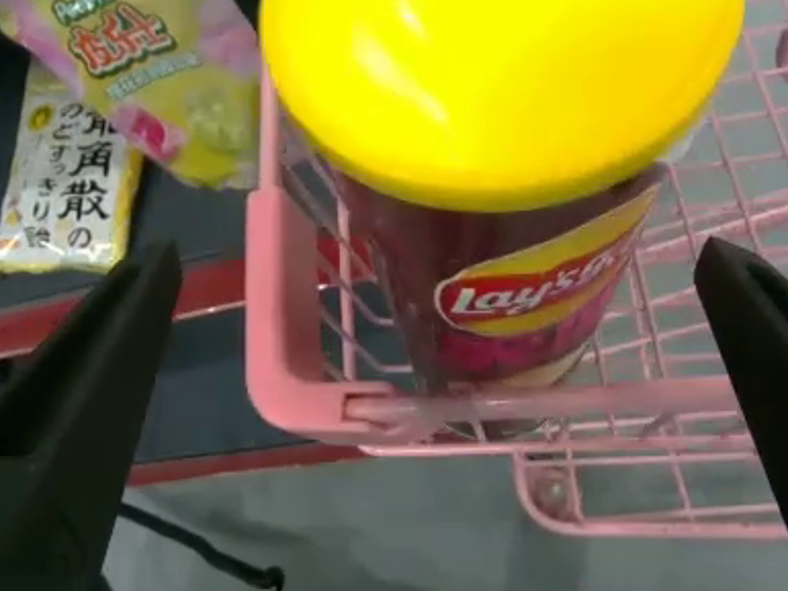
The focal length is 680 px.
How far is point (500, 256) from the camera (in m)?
0.110
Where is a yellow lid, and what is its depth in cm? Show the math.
Location: (496, 48)
Edges: (269, 64), (725, 64)
Apparent size = 725 − 269 = 456 px
True size ≈ 6.2 cm
Depth = focal length × true size ÷ apparent size = 680 × 6.2 ÷ 456 = 9.2 cm
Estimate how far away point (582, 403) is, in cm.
17.2
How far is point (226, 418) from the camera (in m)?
0.882
